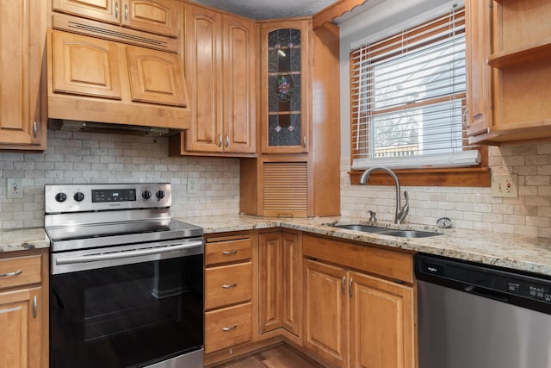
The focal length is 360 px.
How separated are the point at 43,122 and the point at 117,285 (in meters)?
1.00

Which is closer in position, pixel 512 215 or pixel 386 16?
pixel 512 215

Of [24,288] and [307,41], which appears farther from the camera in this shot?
[307,41]

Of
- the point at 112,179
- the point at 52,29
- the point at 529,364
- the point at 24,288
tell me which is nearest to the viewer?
the point at 529,364

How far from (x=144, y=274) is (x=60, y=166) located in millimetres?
972

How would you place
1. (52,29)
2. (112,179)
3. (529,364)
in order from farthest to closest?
(112,179) > (52,29) > (529,364)

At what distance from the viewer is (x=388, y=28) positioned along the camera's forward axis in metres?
2.54

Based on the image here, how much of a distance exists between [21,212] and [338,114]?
2.33m

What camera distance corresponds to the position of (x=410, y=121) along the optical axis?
2439 millimetres

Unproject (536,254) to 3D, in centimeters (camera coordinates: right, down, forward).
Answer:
(102, 28, 139)

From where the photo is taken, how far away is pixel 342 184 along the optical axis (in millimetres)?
2908

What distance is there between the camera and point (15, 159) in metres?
2.19

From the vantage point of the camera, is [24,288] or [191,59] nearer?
[24,288]

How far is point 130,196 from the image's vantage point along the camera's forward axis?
8.06 ft

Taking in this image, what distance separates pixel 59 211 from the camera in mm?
2215

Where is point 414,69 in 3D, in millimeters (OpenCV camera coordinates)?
(943, -776, 2412)

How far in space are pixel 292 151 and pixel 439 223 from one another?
3.86 feet

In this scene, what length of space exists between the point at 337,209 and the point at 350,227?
391mm

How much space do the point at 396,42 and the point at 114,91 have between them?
191 centimetres

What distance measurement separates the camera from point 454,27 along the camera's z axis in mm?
2137

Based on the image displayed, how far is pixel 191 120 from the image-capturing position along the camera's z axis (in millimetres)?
2488

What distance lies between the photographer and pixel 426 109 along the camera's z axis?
7.64ft

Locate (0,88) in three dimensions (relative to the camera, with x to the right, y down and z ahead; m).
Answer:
(-1.46, -0.51, 1.88)
